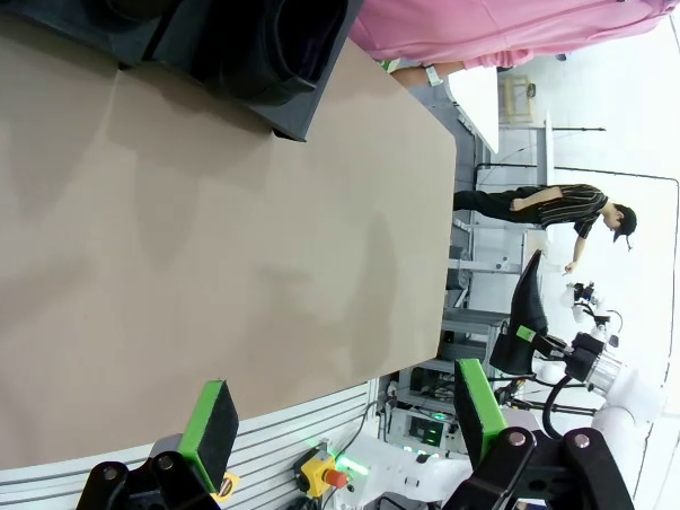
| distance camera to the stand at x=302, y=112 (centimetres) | 44.9 |
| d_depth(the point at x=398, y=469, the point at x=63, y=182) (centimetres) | 54.7 |
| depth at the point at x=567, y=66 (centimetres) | 373.4 |
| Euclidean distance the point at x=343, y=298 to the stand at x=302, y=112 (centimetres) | 32.2 |
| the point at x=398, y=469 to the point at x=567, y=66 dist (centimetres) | 457.2 |
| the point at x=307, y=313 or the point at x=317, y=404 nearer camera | point at x=307, y=313 |
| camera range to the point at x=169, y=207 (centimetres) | 39.2 |
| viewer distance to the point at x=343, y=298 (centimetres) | 66.5 |
